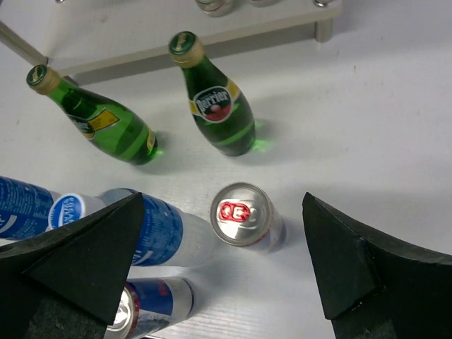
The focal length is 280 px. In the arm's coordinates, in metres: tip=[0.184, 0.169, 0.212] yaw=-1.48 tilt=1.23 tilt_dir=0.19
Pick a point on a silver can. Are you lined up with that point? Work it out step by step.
Silver can: at (245, 219)
Where the gripper would land if it went straight down: (252, 222)
Gap right in the picture ≈ -0.006 m
Gap up in the picture ≈ 0.003 m
Picture right, in the arm's axes = (cos(yaw), sin(yaw)) = (cos(-1.48), sin(-1.48)) = (0.091, -0.996)
Picture up, in the arm's axes = (-sin(yaw), cos(yaw)) = (0.996, 0.091)
Move = gap right × picture right + gap up × picture up = -0.006 × (0.091, -0.996) + 0.003 × (0.996, 0.091) = (0.002, 0.006) m
Goal = tip + move = (0.184, 0.169) + (0.002, 0.006) = (0.186, 0.175) m
Distance to move = √(0.002² + 0.006²) = 0.006 m
Lined up (within 0.02 m)? 0.006 < 0.02, so yes
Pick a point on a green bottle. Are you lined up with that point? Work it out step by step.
Green bottle: at (111, 127)
Where the gripper would land if it went straight down: (252, 222)
Gap right in the picture ≈ -0.180 m
Gap up in the picture ≈ 0.126 m
Picture right, in the arm's axes = (cos(yaw), sin(yaw)) = (cos(-1.48), sin(-1.48)) = (0.091, -0.996)
Picture up, in the arm's axes = (-sin(yaw), cos(yaw)) = (0.996, 0.091)
Move = gap right × picture right + gap up × picture up = -0.180 × (0.091, -0.996) + 0.126 × (0.996, 0.091) = (0.109, 0.191) m
Goal = tip + move = (0.184, 0.169) + (0.109, 0.191) = (0.293, 0.360) m
Distance to move = √(0.109² + 0.191²) = 0.220 m
Lined up (within 0.02 m)? 0.220 ≥ 0.02, so no
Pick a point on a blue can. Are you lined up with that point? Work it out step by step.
Blue can: at (25, 203)
Where the gripper would land if it went straight down: (252, 222)
Gap right in the picture ≈ -0.245 m
Gap up in the picture ≈ 0.029 m
Picture right, in the arm's axes = (cos(yaw), sin(yaw)) = (cos(-1.48), sin(-1.48)) = (0.091, -0.996)
Picture up, in the arm's axes = (-sin(yaw), cos(yaw)) = (0.996, 0.091)
Move = gap right × picture right + gap up × picture up = -0.245 × (0.091, -0.996) + 0.029 × (0.996, 0.091) = (0.007, 0.247) m
Goal = tip + move = (0.184, 0.169) + (0.007, 0.247) = (0.191, 0.416) m
Distance to move = √(0.007² + 0.247²) = 0.247 m
Lined up (within 0.02 m)? 0.247 ≥ 0.02, so no
